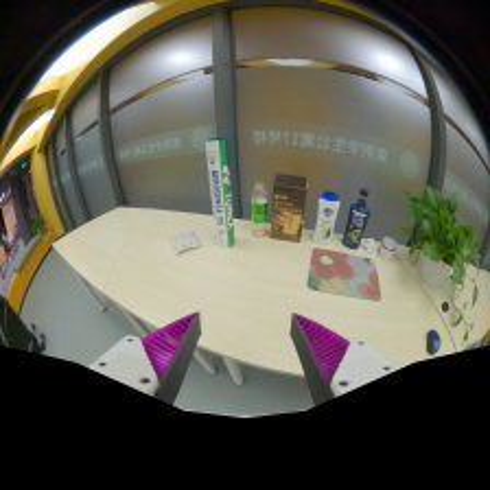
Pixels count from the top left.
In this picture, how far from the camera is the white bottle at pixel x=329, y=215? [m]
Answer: Depth: 0.629 metres.
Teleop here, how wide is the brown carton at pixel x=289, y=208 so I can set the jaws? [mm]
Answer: Around 116 millimetres across.
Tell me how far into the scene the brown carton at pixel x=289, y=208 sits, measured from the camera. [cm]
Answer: About 64.9 centimetres from the camera.
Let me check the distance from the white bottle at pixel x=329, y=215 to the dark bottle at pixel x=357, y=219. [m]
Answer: It comes to 0.111 metres.
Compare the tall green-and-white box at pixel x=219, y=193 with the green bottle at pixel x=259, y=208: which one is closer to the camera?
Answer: The tall green-and-white box, by the look of it.
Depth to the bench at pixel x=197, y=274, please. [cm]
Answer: Approximately 60.3 centimetres.
